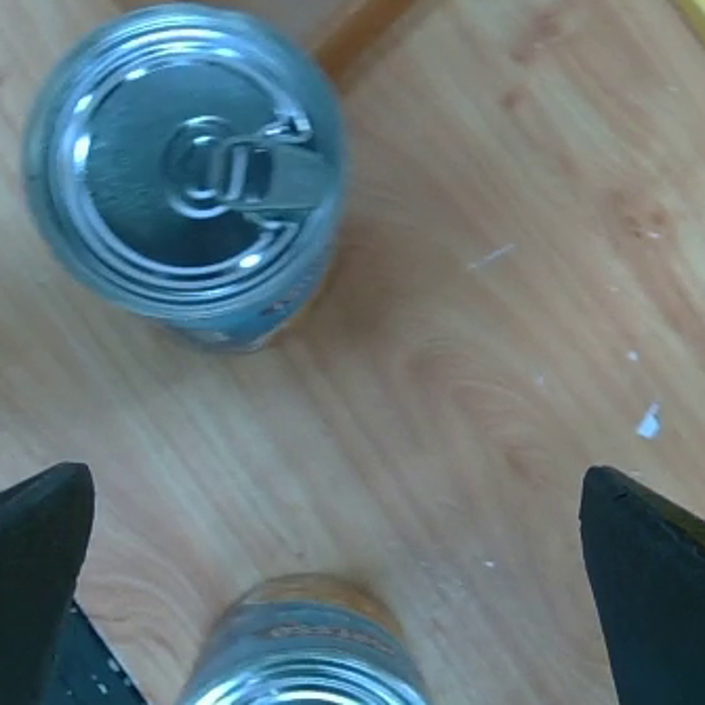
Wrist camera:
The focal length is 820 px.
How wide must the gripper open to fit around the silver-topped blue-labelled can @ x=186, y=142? 84mm
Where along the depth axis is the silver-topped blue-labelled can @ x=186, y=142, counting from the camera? 217mm
